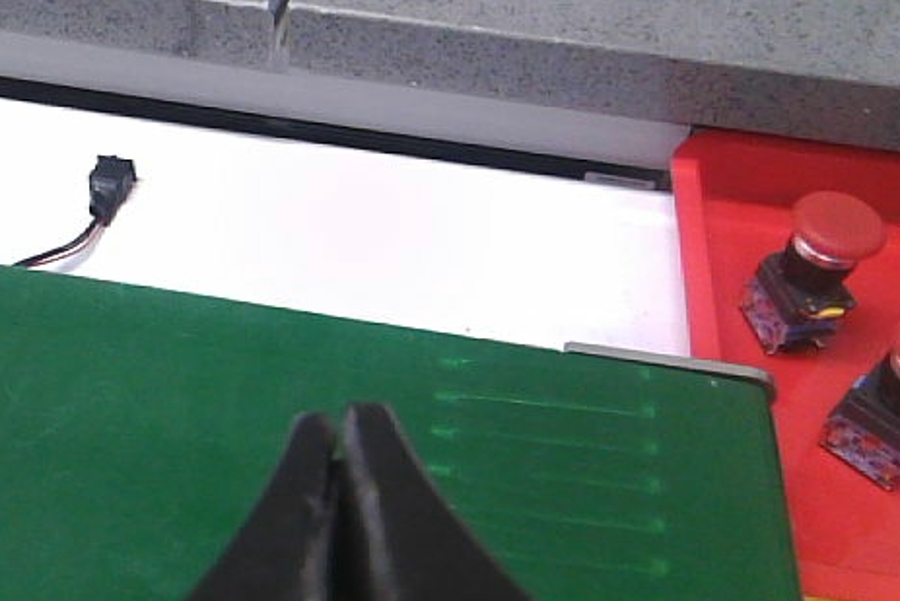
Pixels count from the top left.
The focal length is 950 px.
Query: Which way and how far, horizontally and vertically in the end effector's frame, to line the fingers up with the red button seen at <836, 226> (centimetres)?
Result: 20.7 cm right, then 7.2 cm down.
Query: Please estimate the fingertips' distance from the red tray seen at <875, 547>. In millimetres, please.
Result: 360 mm.
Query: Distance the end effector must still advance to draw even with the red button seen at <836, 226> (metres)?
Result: 0.284 m.
